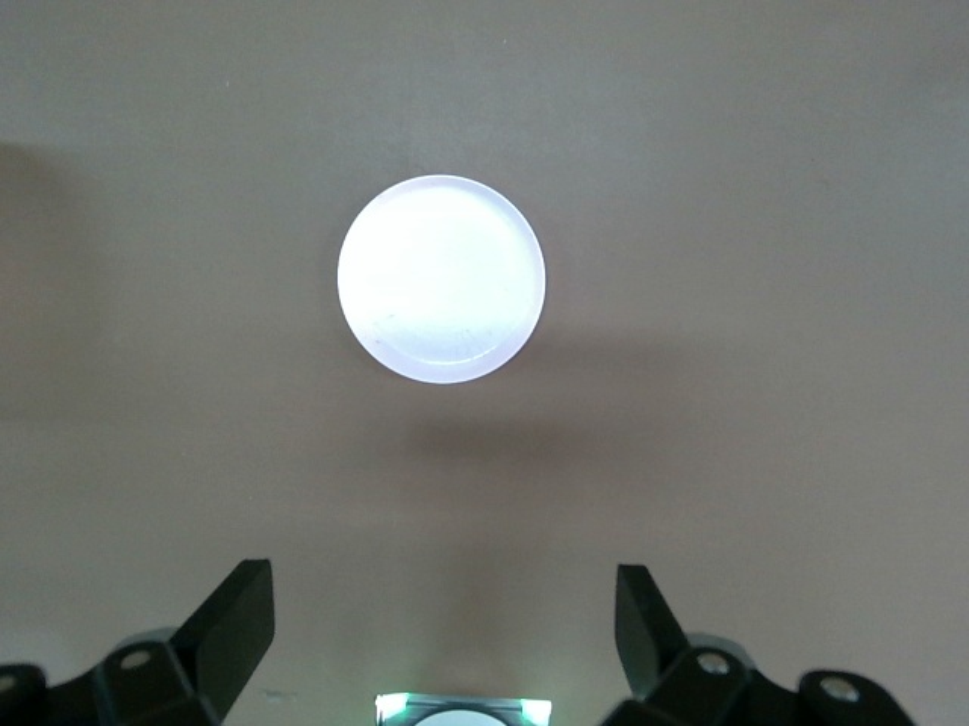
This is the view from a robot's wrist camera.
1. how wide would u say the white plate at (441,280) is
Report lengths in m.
It's about 0.186 m across.
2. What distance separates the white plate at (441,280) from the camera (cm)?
It's 53.3 cm away.
